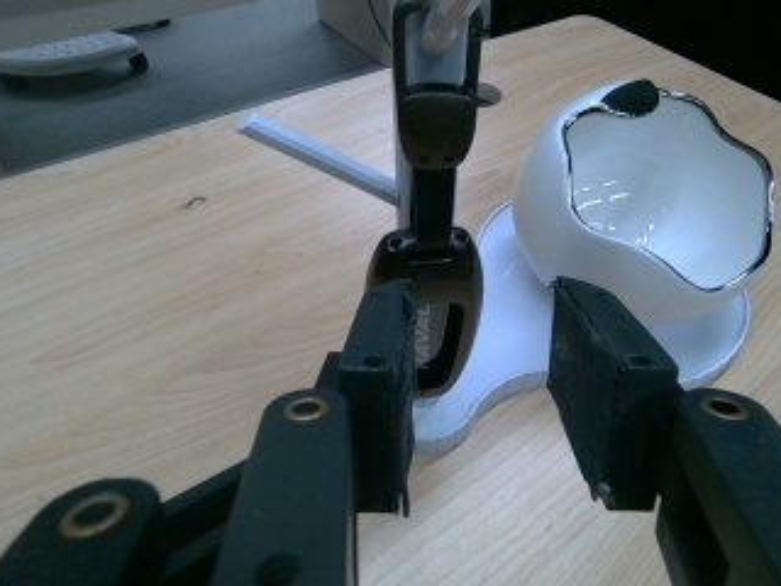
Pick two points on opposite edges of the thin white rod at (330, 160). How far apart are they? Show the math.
True span ≈ 5.1 cm
Edge pixels: (240, 118), (396, 192)
Span in pixels = √((396 - 240)² + (192 - 118)²) = 173 px
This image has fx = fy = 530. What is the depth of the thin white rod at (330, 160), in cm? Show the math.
Distance = focal length · true span / span in pixels = 530 · 5.1 / 173 = 15.6 cm
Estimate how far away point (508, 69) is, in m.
0.54
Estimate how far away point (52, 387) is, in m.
0.27
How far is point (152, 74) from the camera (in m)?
1.71
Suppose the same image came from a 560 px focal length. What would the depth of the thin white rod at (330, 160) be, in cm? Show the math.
Distance = focal length · true span / span in pixels = 560 · 5.1 / 173 = 16.5 cm
